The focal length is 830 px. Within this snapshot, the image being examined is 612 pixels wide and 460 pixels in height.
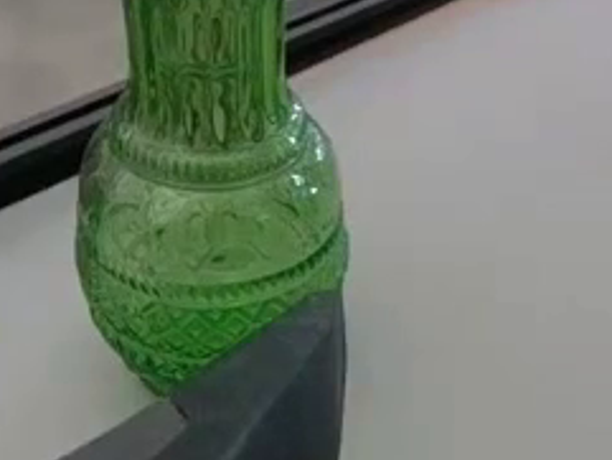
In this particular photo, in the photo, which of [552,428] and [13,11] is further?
[13,11]

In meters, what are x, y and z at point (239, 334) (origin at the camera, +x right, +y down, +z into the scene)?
(-0.016, 0.026, 0.213)

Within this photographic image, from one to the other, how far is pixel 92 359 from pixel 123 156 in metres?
0.086

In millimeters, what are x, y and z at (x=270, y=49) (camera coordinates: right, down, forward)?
(-7, -40, 185)

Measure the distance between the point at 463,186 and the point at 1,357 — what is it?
180 mm

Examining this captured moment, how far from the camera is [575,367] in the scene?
260 millimetres

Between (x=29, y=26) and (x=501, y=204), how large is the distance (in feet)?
7.081

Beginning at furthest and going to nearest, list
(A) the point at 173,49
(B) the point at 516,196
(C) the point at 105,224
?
(B) the point at 516,196
(C) the point at 105,224
(A) the point at 173,49

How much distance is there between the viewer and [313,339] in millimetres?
89

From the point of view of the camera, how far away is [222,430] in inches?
2.76

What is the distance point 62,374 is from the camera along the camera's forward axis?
0.258m

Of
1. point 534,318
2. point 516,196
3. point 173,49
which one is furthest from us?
point 516,196

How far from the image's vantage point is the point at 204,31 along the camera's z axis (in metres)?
0.173

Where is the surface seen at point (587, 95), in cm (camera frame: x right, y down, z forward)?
(14.1, -6.7, 39.3)

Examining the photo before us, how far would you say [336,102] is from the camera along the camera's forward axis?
1.244 ft

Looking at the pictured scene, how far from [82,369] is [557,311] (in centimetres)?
15.6

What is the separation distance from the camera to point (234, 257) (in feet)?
0.666

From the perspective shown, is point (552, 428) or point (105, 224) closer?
point (105, 224)

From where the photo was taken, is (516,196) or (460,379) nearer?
(460,379)

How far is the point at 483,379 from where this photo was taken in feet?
0.839

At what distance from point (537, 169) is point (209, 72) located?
7.99 inches

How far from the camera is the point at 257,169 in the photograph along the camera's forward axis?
20.0 centimetres
